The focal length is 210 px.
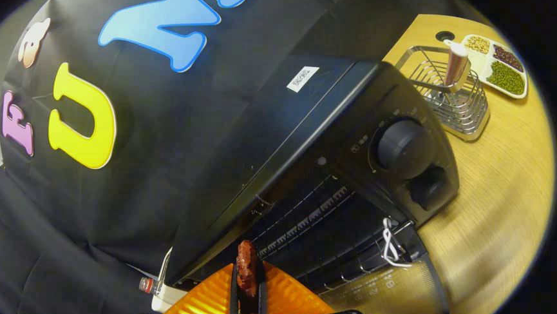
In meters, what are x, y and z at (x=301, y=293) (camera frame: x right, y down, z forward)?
(0.015, 0.076, 0.082)

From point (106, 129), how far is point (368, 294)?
646 millimetres

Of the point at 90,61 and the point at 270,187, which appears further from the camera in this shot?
the point at 90,61

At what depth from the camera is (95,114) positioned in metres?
0.363

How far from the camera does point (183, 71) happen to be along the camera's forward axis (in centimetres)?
36.9

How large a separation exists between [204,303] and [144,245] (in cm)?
73.3

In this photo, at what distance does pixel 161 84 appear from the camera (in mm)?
373

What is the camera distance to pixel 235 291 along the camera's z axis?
0.270 feet

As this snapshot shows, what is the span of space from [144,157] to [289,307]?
533 millimetres

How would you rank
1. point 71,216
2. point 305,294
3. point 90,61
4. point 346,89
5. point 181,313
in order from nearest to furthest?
point 181,313
point 305,294
point 346,89
point 90,61
point 71,216

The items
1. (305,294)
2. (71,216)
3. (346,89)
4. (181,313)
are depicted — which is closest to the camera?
(181,313)

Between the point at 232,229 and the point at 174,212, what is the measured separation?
52.8 centimetres

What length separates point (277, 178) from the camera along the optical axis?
113mm

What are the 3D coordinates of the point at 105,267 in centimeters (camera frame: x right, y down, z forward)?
(-71.6, 52.3, 51.6)

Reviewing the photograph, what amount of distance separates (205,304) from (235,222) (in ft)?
0.212

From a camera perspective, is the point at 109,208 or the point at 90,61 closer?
the point at 90,61

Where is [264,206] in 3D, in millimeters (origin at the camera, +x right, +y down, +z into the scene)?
(-8, 33, 118)

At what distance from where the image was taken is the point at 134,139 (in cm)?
42.6

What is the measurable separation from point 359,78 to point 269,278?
0.434ft

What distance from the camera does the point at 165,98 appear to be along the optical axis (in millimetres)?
391

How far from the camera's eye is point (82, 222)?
1.581 ft

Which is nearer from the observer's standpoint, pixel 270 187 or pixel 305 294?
pixel 305 294

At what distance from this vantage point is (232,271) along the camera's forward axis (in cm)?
10.4
